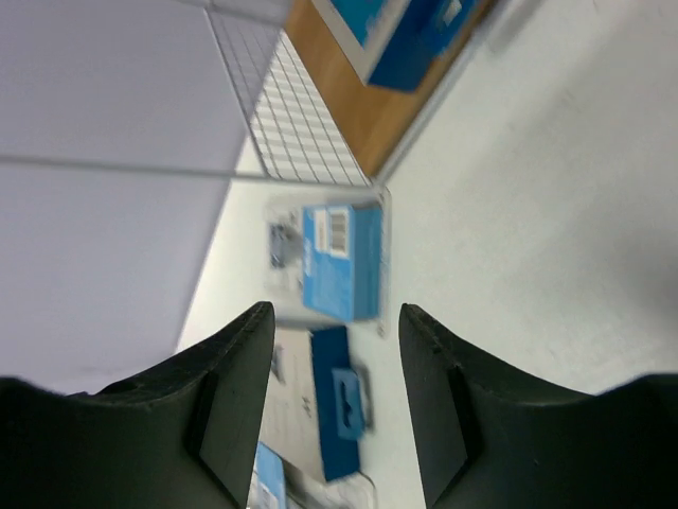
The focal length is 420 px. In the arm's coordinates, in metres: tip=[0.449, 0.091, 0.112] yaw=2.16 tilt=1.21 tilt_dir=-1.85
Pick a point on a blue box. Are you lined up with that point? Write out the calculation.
Blue box: at (342, 233)
Where the gripper would land, going straight down: (511, 285)
Offset right in the image: about -0.115 m
Offset up in the image: about 0.022 m
Image right, in the arm's axes = (cos(yaw), sin(yaw)) = (cos(2.16), sin(2.16)) = (-0.556, 0.831)
Image up, in the arm's axes = (-sin(yaw), cos(yaw)) = (-0.831, -0.556)
Move = offset right * image right + offset up * image up = -0.115 * (-0.556, 0.831) + 0.022 * (-0.831, -0.556) = (0.046, -0.108) m
Goal = tip + move = (0.449, 0.091) + (0.046, -0.108) = (0.495, -0.017) m
Distance to move = sqrt(0.046^2 + (-0.108)^2) = 0.117 m
Lined up (within 0.02 m)? 0.117 >= 0.02, so no
